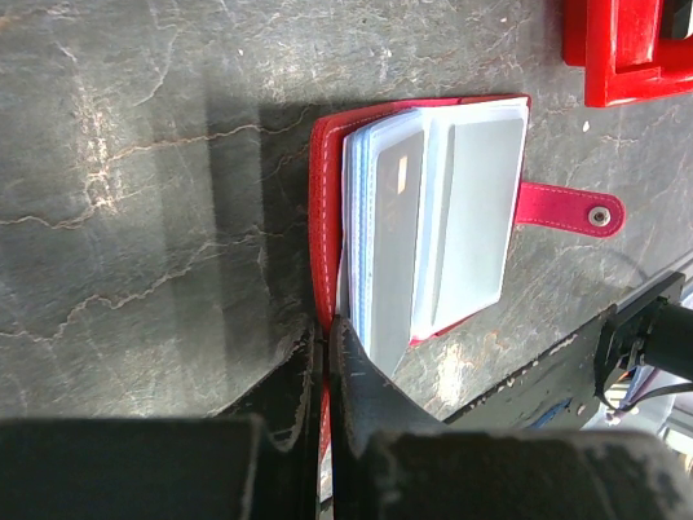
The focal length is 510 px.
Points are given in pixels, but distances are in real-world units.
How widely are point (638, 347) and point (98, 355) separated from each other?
46.8 centimetres

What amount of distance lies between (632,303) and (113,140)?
1.548 feet

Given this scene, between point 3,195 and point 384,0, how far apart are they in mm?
125

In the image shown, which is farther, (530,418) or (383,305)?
(530,418)

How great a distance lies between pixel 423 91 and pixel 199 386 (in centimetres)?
13.0

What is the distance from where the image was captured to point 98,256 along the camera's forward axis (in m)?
0.123

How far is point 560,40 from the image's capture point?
0.246 meters

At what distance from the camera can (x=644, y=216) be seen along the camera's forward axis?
422 mm

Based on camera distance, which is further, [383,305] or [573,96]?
[573,96]

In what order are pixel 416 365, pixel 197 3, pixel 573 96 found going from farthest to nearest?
pixel 573 96
pixel 416 365
pixel 197 3

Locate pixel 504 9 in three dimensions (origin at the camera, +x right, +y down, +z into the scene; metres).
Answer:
(0.065, -0.103, 0.209)

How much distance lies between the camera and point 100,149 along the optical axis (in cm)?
11.7

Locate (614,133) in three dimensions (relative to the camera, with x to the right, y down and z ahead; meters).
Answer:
(0.171, -0.081, 0.326)

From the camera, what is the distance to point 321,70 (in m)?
0.154

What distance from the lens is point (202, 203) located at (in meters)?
0.139

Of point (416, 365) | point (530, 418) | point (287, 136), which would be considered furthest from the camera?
point (530, 418)

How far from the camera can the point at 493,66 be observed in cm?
21.5

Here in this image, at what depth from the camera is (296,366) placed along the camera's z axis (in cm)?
10.4

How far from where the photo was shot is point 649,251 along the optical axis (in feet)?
1.514

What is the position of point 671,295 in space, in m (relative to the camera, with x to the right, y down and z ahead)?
(0.334, 0.037, 0.524)

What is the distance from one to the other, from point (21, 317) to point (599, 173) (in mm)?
326

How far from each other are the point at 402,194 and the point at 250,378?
0.079 meters

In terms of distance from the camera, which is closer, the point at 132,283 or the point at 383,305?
the point at 132,283
